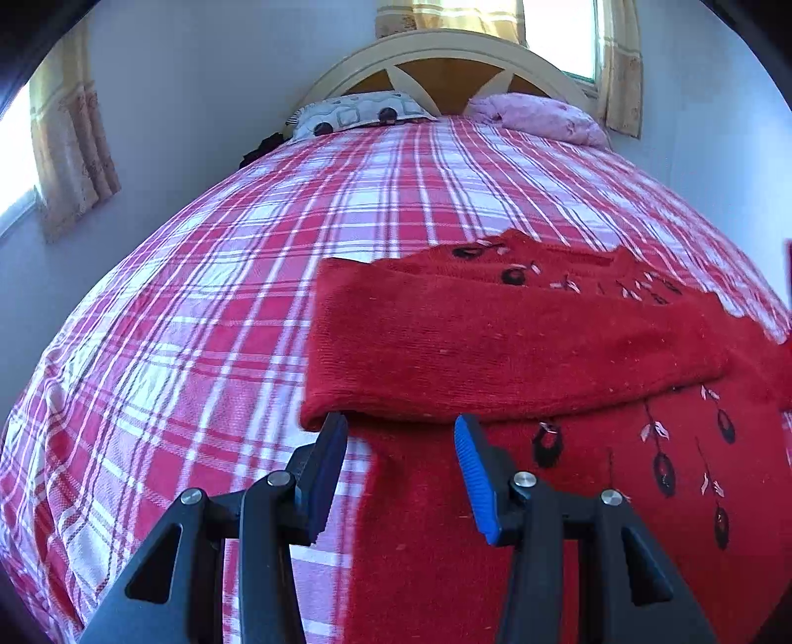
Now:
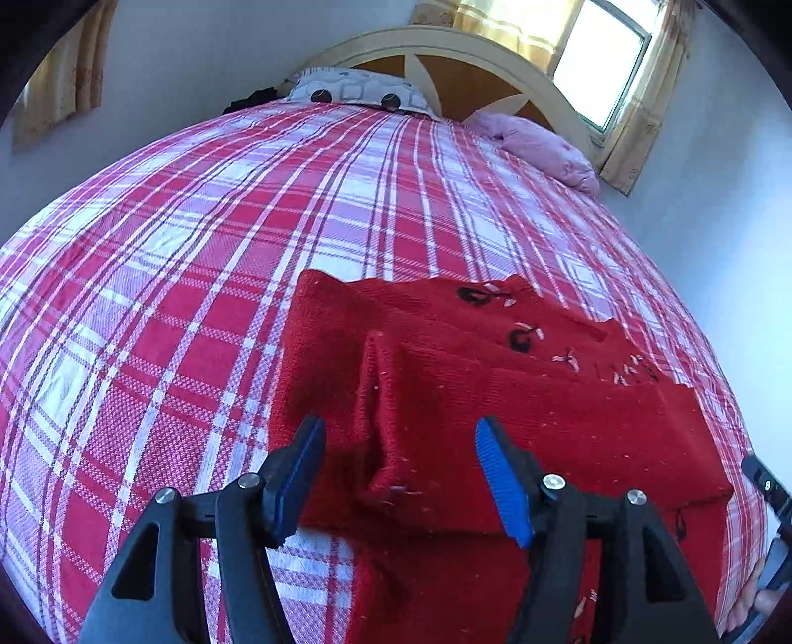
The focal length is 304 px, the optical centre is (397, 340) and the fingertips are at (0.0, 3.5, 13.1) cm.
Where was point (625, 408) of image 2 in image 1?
[631, 314]
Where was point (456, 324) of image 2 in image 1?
[451, 275]
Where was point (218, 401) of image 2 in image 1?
[268, 362]
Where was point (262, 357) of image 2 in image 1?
[299, 329]
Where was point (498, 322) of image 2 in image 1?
[491, 267]
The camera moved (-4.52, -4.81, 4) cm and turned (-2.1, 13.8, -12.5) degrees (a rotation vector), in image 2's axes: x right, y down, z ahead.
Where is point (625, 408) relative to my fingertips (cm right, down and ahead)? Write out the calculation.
In image 1: (631, 314)
Lens distortion: too large to triangulate
Estimated depth ≈ 18.9 cm
Right of the camera ≈ 18.3 cm
Down from the camera ≈ 5.5 cm
Offset = (right, down, depth) - fingertips = (18.3, 5.5, 18.9) - (0.0, 3.5, 13.1) = (18.3, 2.0, 5.8) cm
Would closing now pinch that exact spot? no
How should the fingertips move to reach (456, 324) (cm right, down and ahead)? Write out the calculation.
In image 1: (451, 275)
Lens distortion: small
Corrected for the turn = (451, 275) rotated by (2.1, -13.8, 12.5) degrees = (392, 270)
Parallax in x = 392 - 456 = -64 px
Pixels from centre = 392 - 397 = -5 px
Depth = (focal length · move right - pixels from centre · move ahead) / parallax = (304 · (-4.52) - (-5) · 4) / (-64) = (-1374.08 - (-20)) / (-64) = -1354.08 / (-64) = 21.2 cm
Right of the camera = (x - centre x) · depth / focal length = (456 - 397) · 21.2 / 304 = 4.1 cm
Down from the camera = (y - centre y) · depth / focal length = (324 - 340) · 21.2 / 304 = -1.1 cm
Offset = (right, down, depth) - fingertips = (4.1, -1.1, 21.2) - (0.0, 3.5, 13.1) = (4.1, -4.6, 8.1) cm
Would closing now pinch that exact spot? no
